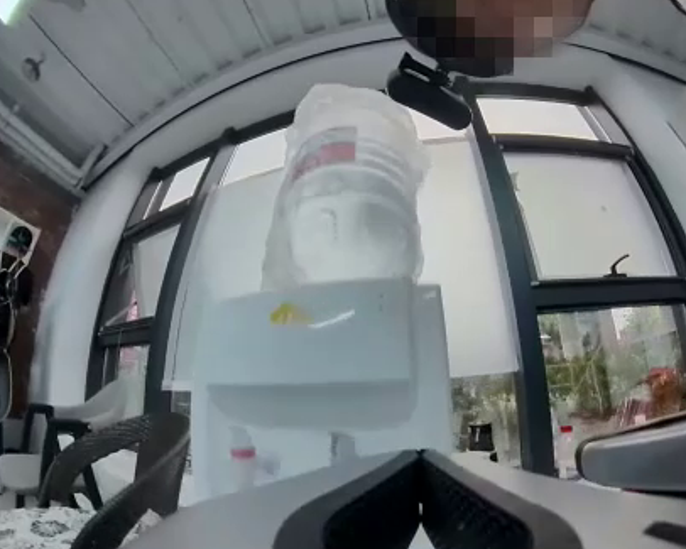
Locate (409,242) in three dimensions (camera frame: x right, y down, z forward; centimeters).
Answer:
(10.1, -5.2, 39.2)

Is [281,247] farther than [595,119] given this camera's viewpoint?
No

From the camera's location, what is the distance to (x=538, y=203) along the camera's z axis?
888 mm

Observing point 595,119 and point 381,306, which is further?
point 595,119

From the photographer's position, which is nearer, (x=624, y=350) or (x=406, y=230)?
(x=406, y=230)

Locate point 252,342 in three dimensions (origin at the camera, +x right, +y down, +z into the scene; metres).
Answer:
(-0.099, 0.069, 0.274)

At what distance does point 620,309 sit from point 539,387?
54.3 centimetres

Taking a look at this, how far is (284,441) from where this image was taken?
249 millimetres

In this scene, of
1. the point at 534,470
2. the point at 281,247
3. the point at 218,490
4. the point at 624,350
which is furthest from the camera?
the point at 624,350

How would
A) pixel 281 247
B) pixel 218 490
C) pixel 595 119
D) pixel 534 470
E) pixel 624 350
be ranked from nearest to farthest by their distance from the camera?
pixel 218 490
pixel 281 247
pixel 534 470
pixel 624 350
pixel 595 119

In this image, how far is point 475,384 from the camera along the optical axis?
71.5 cm

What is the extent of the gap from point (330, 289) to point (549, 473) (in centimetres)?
87.2

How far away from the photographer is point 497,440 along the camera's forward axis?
2.029 ft

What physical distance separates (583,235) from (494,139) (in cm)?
62.8

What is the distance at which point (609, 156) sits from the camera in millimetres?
859

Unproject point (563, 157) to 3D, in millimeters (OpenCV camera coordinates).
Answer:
(1023, -650, 949)

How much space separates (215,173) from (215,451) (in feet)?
6.197

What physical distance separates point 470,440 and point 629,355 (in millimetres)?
780

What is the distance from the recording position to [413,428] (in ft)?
0.650

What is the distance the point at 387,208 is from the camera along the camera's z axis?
386 mm

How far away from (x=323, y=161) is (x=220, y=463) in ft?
1.455

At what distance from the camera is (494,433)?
2.083ft

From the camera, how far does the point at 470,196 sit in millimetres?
1047
